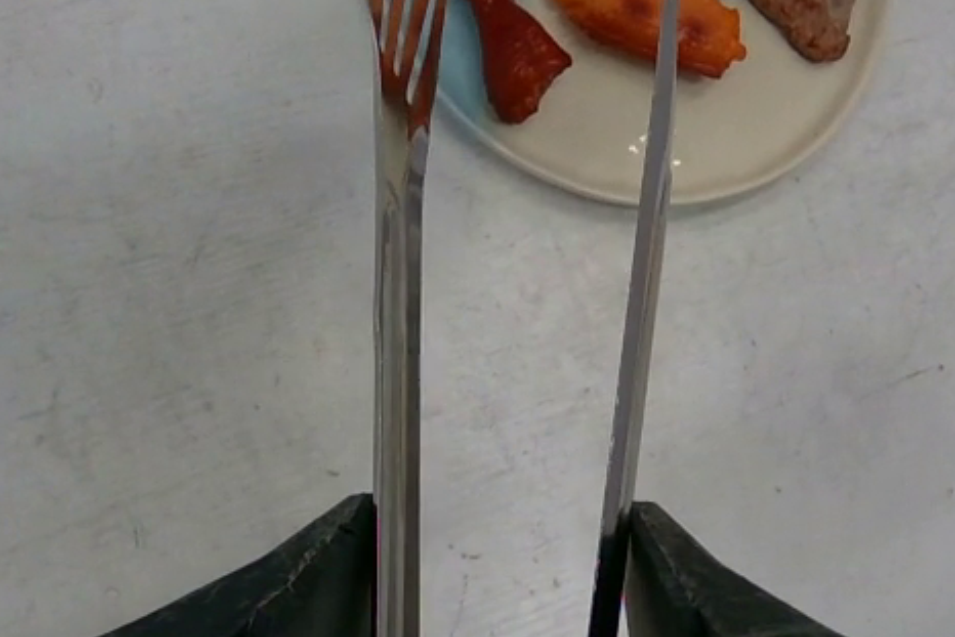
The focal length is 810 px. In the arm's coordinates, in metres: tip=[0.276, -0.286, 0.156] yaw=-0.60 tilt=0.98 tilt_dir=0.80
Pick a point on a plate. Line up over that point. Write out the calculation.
Plate: pixel (746, 123)
Where the gripper would land: (420, 504)
Offset right in the image ≈ 0.123 m
Offset up in the image ≈ 0.147 m
Image right, in the arm's axes = (cos(yaw), sin(yaw)) = (cos(-0.60), sin(-0.60)) = (0.825, -0.565)
Image up, in the arm's axes = (-sin(yaw), cos(yaw)) = (0.565, 0.825)
Move = offset right × image right + offset up × image up = 0.123 × (0.825, -0.565) + 0.147 × (0.565, 0.825) = (0.185, 0.052) m
New position = tip + move = (0.276, -0.286) + (0.185, 0.052) = (0.461, -0.234) m
Distance to move = √(0.185² + 0.052²) = 0.192 m
Lined up to begin with (within 0.02 m)? 0.192 ≥ 0.02, so no
